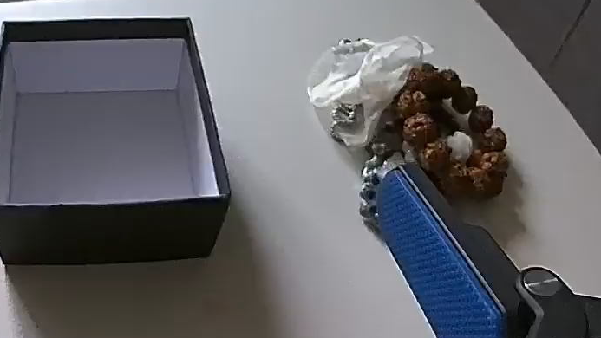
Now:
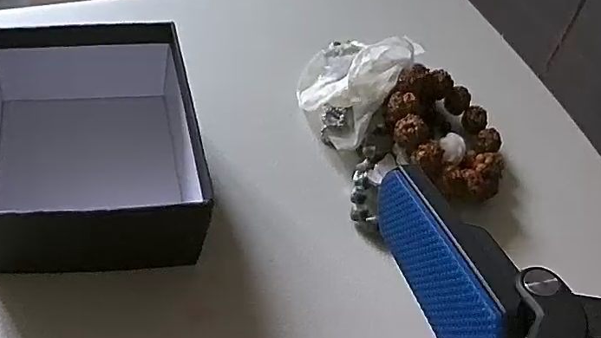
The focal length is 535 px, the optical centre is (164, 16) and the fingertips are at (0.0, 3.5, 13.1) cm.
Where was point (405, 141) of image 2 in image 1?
[414, 139]
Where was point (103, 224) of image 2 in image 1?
[119, 217]
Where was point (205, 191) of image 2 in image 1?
[222, 186]
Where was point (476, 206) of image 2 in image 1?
[481, 204]
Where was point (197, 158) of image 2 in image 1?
[213, 152]
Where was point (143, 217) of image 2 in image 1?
[158, 210]
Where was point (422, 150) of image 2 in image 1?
[431, 148]
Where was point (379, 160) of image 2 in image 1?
[388, 157]
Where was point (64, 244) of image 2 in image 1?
[80, 237]
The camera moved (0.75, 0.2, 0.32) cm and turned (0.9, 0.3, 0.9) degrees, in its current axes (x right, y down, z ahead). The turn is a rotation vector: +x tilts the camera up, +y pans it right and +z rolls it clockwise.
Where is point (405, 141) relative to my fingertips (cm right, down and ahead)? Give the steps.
Match in image 1: (414, 139)
Lens distortion: too large to triangulate
Depth by eye ≈ 26.5 cm
Right of the camera ≈ 13.1 cm
Down from the camera ≈ 6.8 cm
Offset = (right, down, depth) − fingertips = (13.1, 6.8, 26.5) − (0.0, 3.5, 13.1) = (13.1, 3.3, 13.4) cm
Between the fingers? no
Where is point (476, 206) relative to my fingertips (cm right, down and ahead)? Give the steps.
Match in image 1: (481, 204)
Lens distortion: too large to triangulate
Depth by eye ≈ 26.1 cm
Right of the camera ≈ 18.3 cm
Down from the camera ≈ 11.2 cm
Offset = (right, down, depth) − fingertips = (18.3, 11.2, 26.1) − (0.0, 3.5, 13.1) = (18.3, 7.7, 13.0) cm
Between the fingers? no
